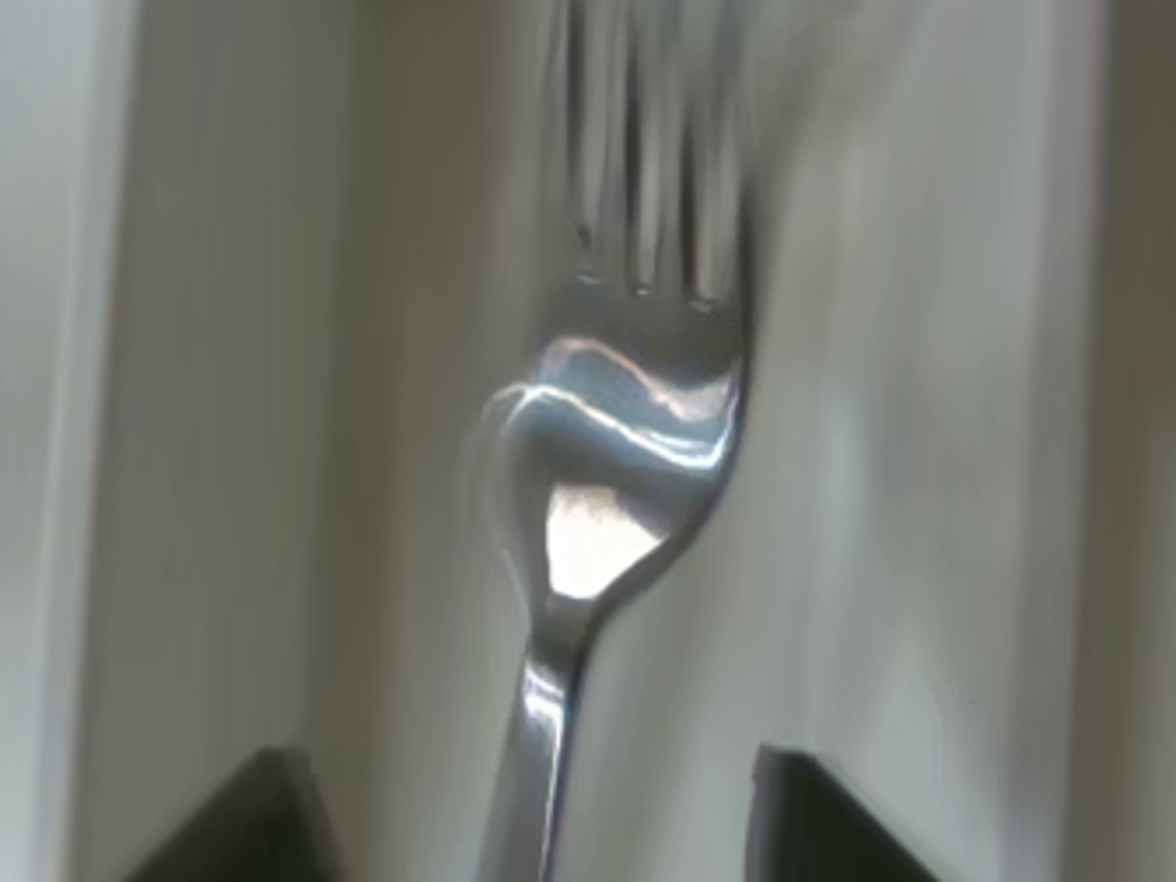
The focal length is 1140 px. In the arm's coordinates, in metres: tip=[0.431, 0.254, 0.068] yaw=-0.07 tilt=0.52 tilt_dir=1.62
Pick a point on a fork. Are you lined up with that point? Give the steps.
Fork: at (617, 425)
Going straight down, the gripper lands at: (557, 675)
Offset right in the image ≈ 0.009 m
Offset up in the image ≈ 0.036 m
Image right, in the arm's axes = (cos(yaw), sin(yaw)) = (cos(-0.07), sin(-0.07)) = (0.998, -0.070)
Image up, in the arm's axes = (-sin(yaw), cos(yaw)) = (0.070, 0.998)
Move = offset right × image right + offset up × image up = 0.009 × (0.998, -0.070) + 0.036 × (0.070, 0.998) = (0.012, 0.035) m
New position = tip + move = (0.431, 0.254) + (0.012, 0.035) = (0.443, 0.289) m
Distance to move = √(0.012² + 0.035²) = 0.037 m
Lined up (within 0.02 m)? 0.037 ≥ 0.02, so no
